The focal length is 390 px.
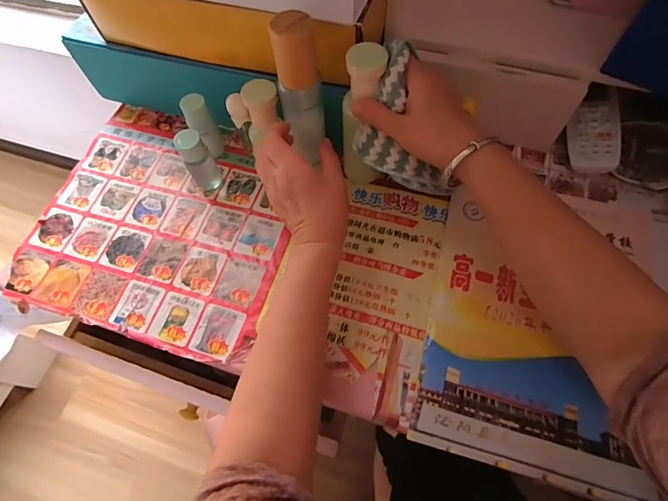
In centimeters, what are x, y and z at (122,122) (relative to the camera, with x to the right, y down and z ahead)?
(-27.6, -16.7, 51.2)

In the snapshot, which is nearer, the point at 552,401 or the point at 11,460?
the point at 552,401

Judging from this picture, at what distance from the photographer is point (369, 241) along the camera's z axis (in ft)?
1.376

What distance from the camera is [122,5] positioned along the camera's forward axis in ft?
1.337

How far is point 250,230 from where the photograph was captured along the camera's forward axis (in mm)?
433

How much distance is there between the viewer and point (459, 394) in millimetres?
342

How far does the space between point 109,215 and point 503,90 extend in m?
0.460

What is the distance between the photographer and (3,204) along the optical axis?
1.305m

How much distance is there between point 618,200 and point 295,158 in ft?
1.202

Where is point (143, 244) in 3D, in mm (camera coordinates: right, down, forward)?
(-211, -7, 432)

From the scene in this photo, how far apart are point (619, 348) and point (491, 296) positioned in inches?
4.85

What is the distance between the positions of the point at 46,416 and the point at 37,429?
0.111ft

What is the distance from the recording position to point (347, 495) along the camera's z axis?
929 mm

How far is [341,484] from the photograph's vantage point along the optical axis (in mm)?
946

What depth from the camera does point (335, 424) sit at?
405mm

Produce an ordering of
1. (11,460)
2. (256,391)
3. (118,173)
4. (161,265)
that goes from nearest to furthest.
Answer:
(256,391) → (161,265) → (118,173) → (11,460)

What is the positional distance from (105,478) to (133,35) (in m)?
1.062

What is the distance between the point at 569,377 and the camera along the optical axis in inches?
13.69

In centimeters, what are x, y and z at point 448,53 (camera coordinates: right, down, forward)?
(12.6, -21.7, 43.1)

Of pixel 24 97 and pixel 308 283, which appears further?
pixel 24 97

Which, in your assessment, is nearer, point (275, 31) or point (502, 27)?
point (275, 31)

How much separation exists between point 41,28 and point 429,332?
108.4 cm

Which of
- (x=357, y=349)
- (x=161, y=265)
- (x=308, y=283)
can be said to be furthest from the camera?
(x=161, y=265)
